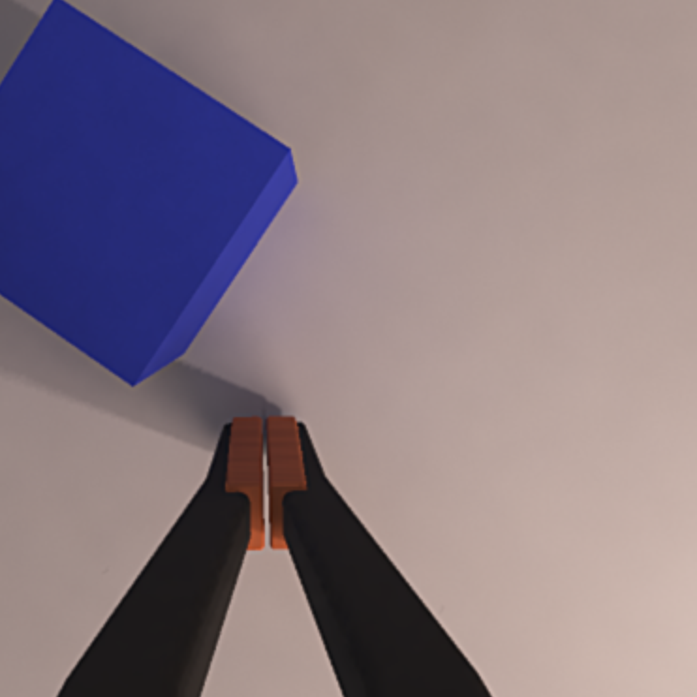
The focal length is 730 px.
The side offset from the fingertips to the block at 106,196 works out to 2.6 centimetres to the left.
